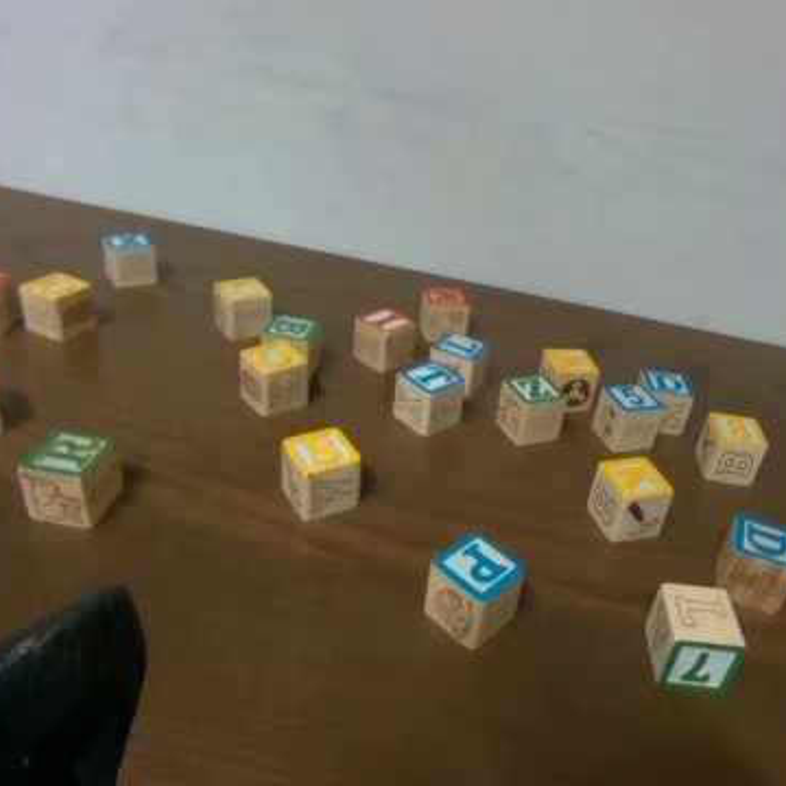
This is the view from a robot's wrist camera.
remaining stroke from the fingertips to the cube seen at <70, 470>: 7.5 inches
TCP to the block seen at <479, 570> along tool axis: 6.6 inches
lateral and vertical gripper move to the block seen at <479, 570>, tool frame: Left: 0.3 inches / down: 4.8 inches
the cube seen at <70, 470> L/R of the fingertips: Left
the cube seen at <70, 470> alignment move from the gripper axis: Left: 7.3 inches / down: 3.5 inches
